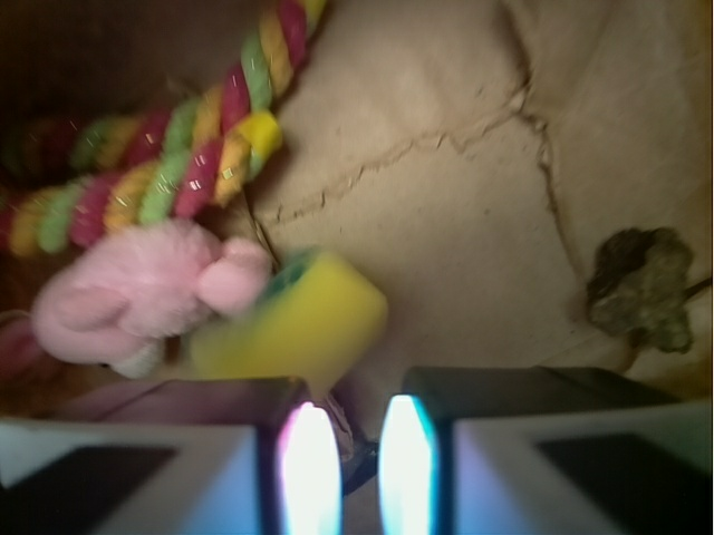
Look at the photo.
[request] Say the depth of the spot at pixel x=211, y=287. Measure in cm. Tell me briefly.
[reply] Estimated at 13.3 cm.
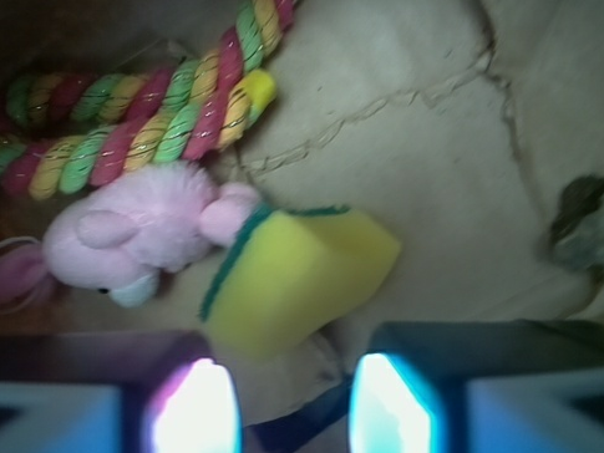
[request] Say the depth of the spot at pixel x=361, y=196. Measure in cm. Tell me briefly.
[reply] Estimated at 17.9 cm.
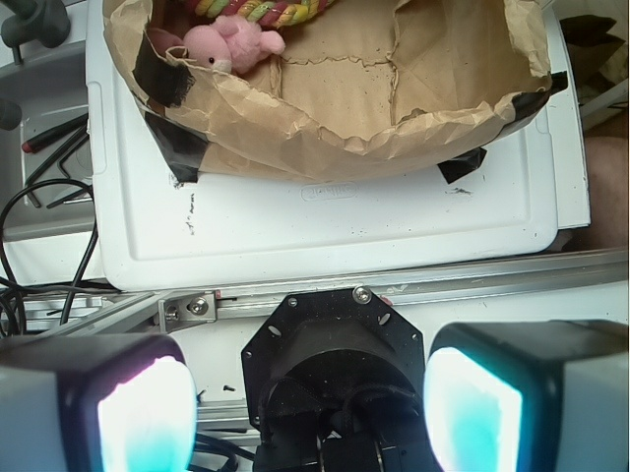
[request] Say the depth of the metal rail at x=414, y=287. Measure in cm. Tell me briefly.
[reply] Estimated at 28.0 cm.
